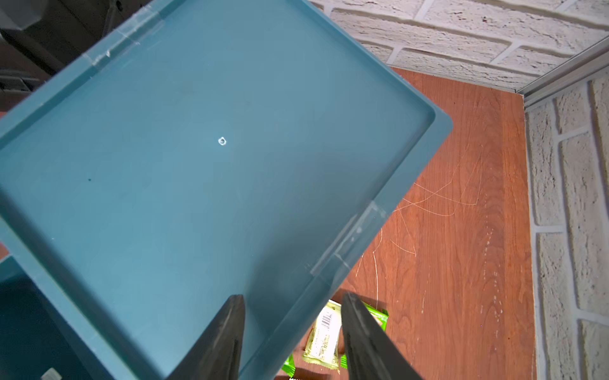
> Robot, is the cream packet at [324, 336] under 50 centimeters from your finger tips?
yes
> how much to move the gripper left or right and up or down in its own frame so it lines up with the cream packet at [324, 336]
3.5 centimeters right, then 20.0 centimeters down
